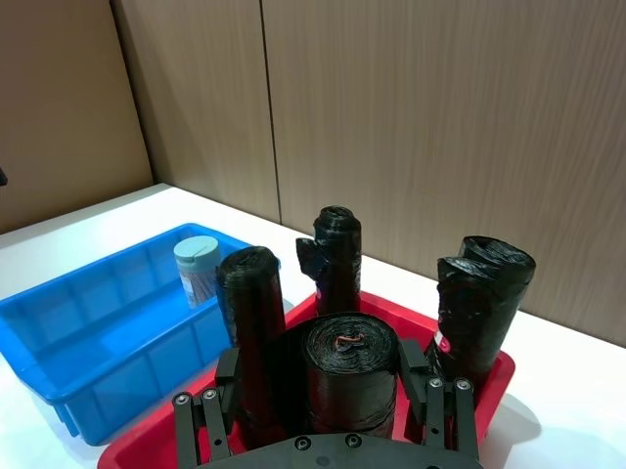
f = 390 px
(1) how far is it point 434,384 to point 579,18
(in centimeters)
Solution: 34.1 centimeters
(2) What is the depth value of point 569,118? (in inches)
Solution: 13.6 inches
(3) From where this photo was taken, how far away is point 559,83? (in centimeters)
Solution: 33.9 centimeters
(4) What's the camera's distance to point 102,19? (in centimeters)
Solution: 73.1 centimeters
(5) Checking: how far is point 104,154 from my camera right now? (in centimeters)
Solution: 79.7 centimeters
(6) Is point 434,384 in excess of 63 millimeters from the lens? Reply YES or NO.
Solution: YES
